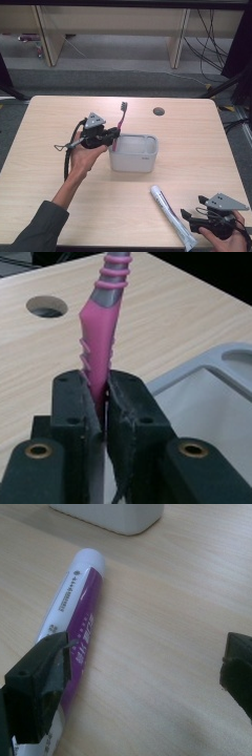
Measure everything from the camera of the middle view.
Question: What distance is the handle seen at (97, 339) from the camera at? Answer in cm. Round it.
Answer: I'd estimate 9 centimeters.

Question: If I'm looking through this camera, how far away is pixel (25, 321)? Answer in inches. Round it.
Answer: Maybe 14 inches.

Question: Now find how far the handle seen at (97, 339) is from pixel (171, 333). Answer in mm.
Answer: About 322 millimeters apart.

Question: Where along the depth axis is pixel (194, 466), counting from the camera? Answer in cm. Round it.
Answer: Its depth is about 7 centimeters.

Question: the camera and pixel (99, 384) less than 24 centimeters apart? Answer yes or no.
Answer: yes

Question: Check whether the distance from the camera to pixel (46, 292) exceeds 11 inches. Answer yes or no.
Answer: yes

